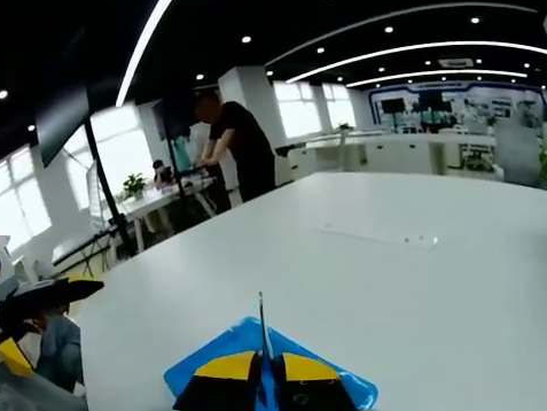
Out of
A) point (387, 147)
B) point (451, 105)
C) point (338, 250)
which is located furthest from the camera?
point (451, 105)

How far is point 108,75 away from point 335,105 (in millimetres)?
5386

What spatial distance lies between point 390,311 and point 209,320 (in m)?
0.262

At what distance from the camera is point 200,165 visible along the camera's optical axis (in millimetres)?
1859

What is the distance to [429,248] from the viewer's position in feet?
1.227

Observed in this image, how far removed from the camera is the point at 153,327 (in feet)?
1.080

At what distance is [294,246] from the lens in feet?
1.679

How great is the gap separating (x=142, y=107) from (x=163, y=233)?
2606mm

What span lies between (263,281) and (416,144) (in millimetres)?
2331

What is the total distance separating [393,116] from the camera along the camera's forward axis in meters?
4.487

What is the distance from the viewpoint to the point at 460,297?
0.240 meters

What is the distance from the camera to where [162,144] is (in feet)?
13.678

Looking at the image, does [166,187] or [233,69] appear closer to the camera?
[166,187]

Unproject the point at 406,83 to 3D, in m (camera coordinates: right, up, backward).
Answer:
(3.415, 3.278, -5.043)

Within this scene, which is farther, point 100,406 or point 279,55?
point 279,55

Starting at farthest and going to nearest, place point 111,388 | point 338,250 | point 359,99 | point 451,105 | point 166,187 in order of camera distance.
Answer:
point 359,99 > point 451,105 > point 166,187 > point 338,250 > point 111,388

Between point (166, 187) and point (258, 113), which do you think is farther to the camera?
point (258, 113)

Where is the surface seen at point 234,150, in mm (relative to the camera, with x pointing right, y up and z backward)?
(-335, 479, -2064)

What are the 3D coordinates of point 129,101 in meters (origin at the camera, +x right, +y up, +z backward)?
(-2.652, 2.047, -3.682)

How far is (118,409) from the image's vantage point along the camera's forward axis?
170mm

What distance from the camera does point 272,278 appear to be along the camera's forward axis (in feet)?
1.341

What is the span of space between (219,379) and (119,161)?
460.8cm

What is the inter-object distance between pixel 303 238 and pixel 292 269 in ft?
0.421
